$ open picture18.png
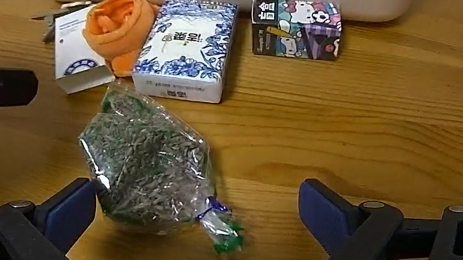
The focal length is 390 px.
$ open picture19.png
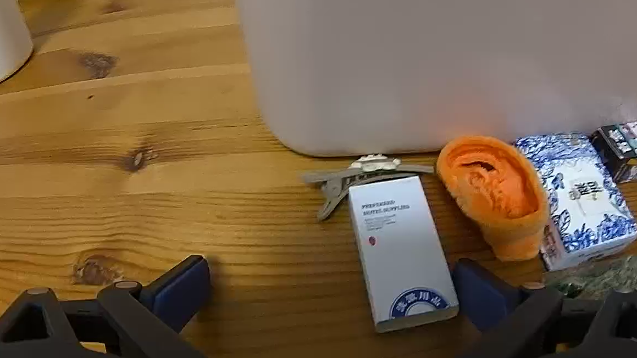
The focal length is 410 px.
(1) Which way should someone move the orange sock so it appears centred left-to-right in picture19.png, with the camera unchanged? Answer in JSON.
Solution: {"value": "left"}
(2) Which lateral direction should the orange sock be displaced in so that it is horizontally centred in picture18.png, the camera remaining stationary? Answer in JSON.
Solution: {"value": "right"}
